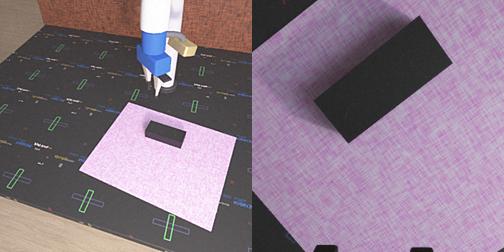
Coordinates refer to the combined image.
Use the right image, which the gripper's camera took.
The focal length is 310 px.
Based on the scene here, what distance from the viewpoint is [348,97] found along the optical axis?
12.06 inches

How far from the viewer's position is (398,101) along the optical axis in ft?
0.999

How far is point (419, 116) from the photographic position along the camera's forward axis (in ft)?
1.107

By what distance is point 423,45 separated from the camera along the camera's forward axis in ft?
0.972

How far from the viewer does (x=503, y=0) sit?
0.318 m

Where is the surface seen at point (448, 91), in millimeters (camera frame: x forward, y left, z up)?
(332, -77, 37)

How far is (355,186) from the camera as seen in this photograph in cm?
35.2

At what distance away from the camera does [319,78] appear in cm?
33.7

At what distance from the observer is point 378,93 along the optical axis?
0.304 metres
